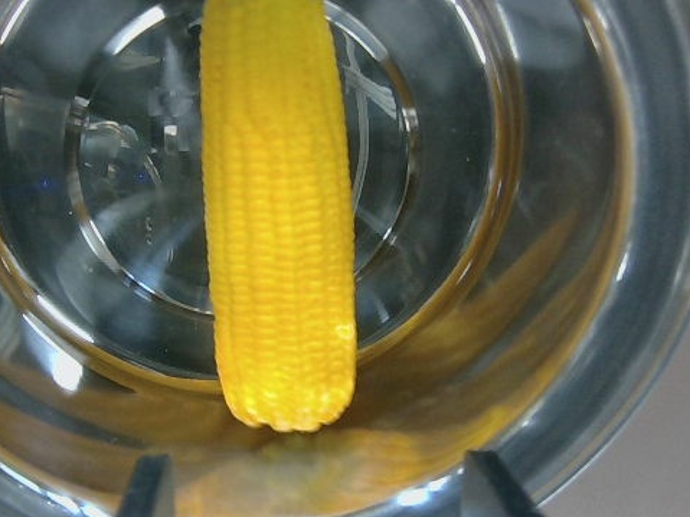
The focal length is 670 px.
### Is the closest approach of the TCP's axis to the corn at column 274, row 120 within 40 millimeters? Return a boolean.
False

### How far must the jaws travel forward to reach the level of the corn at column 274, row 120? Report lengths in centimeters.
Roughly 4.1 centimeters

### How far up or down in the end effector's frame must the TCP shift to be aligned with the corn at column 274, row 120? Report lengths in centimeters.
Up: 9.0 centimeters

